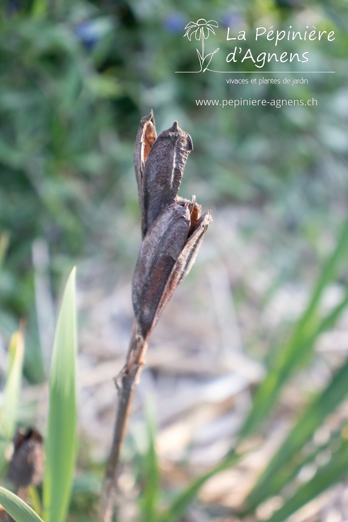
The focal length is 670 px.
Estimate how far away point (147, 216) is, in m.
0.208
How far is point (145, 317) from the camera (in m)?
0.209
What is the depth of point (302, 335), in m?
0.288
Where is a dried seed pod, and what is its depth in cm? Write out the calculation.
Pixel: (158, 263)
Edges: (139, 332), (177, 202)
Span in the image = √((177 - 139)² + (332 - 202)²) = 135 px
True span ≈ 4.1 cm
Distance from the camera = focal length · true span / span in the image = 670 · 4.1 / 135 = 20.3 cm
